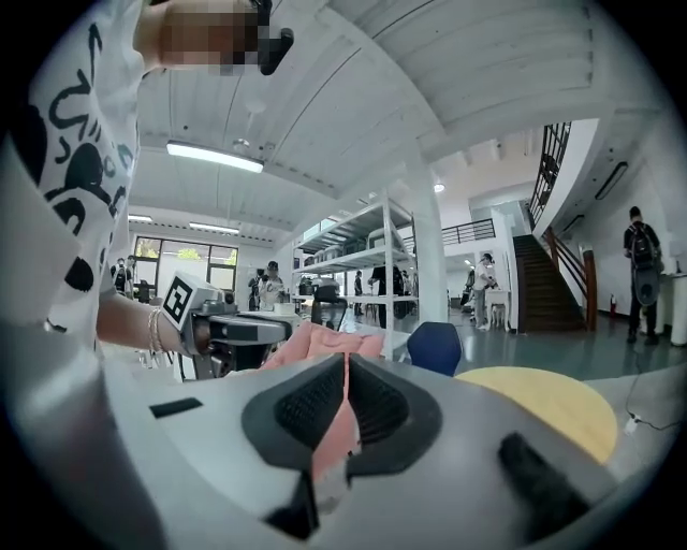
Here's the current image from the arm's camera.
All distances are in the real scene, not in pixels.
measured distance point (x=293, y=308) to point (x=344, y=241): 1.28 m.
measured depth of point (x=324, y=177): 2.46 m.
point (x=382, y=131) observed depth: 1.55 m.
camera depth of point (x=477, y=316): 2.80 m.
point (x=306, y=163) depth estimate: 2.12 m.
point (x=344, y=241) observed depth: 2.43 m.
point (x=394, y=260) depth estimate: 1.85 m.
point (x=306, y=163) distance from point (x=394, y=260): 1.92 m.
